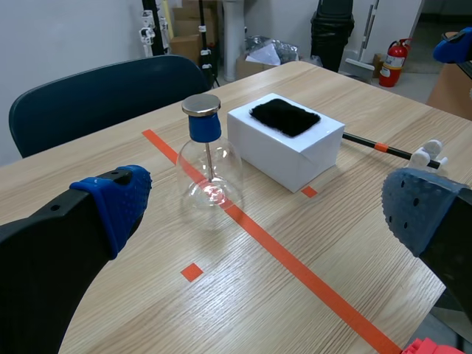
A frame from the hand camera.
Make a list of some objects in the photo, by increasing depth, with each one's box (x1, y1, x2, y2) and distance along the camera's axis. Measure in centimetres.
- clear glass jar: [176, 94, 243, 212]; 37.2 cm
- white box: [227, 94, 344, 192]; 41.8 cm
- black rod: [343, 133, 440, 169]; 48.1 cm
- dark blue chair: [9, 55, 209, 157]; 58.3 cm
- cardboard box: [426, 64, 472, 121]; 106.1 cm
- black trash bin: [311, 0, 354, 72]; 206.4 cm
- black rod: [198, 0, 213, 87]; 212.8 cm
- white plastic stand: [223, 0, 245, 82]; 213.9 cm
- cardboard box: [170, 35, 202, 66]; 217.1 cm
- clear plastic bag: [246, 35, 299, 64]; 223.6 cm
- red fire extinguisher: [379, 38, 412, 87]; 225.4 cm
- clear plastic bag: [302, 55, 323, 67]; 226.0 cm
- cardboard box: [173, 7, 218, 46]; 227.5 cm
- cardboard box: [236, 55, 277, 80]; 231.5 cm

